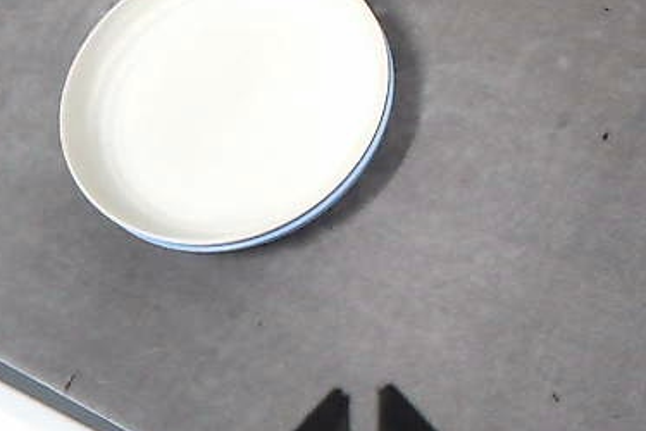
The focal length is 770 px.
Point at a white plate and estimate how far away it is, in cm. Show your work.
Position in the image: (226, 107)
Opposite edges: (74, 178), (378, 26)
Size in pixels = sqrt((378 - 74)^2 + (178 - 26)^2) = 340 px
Physical size: about 20.1 cm
Depth = focal length * physical size / size in pixels = 770 * 20.1 / 340 = 45.5 cm
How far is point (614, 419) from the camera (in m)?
0.369
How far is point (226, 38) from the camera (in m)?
0.511
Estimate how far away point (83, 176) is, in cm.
45.7
